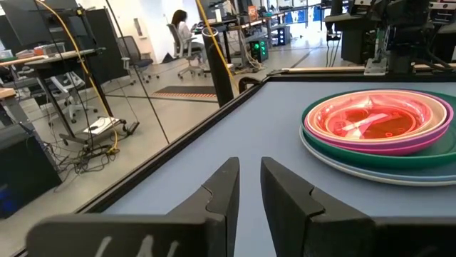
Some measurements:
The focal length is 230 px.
1. Is the green plate at (410, 163) rightward of where the gripper currently is?
yes
2. Along the gripper's pointing direction, would the green plate at (410, 163) lie beyond a 330 millimeters advance?
no
